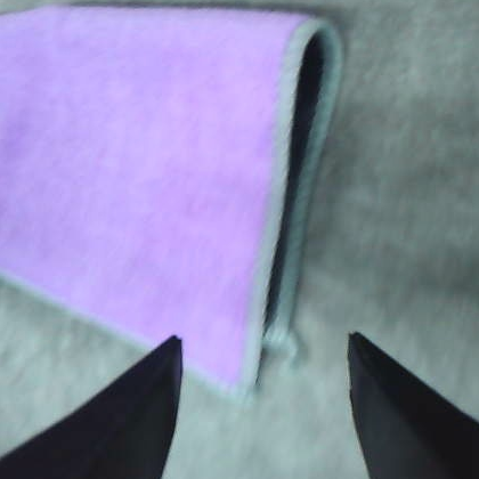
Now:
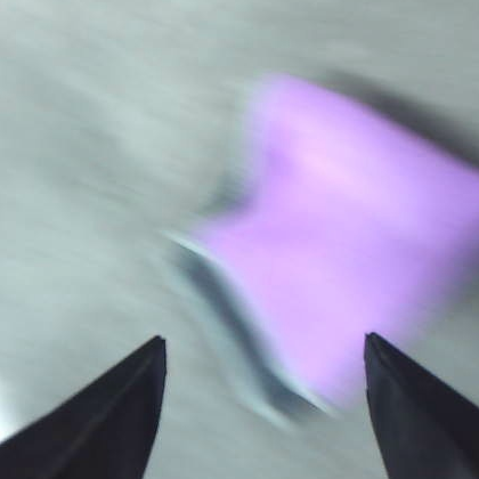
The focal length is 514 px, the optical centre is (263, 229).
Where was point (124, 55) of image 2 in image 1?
out of view
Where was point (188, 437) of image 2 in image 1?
out of view
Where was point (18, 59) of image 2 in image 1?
out of view
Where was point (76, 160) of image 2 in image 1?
out of view
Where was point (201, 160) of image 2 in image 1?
out of view
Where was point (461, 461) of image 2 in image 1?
on the gripper
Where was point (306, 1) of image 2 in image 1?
out of view
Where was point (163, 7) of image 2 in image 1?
out of view
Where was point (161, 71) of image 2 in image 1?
out of view
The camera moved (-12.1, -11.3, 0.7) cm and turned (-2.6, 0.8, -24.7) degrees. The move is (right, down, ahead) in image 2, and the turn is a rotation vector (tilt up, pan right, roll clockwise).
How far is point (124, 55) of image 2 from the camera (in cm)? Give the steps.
Same point in image 1: out of view, so can't triangulate
Depth ≈ 34.4 cm
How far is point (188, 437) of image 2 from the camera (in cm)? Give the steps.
Same point in image 1: out of view, so can't triangulate
Depth ≈ 26.8 cm
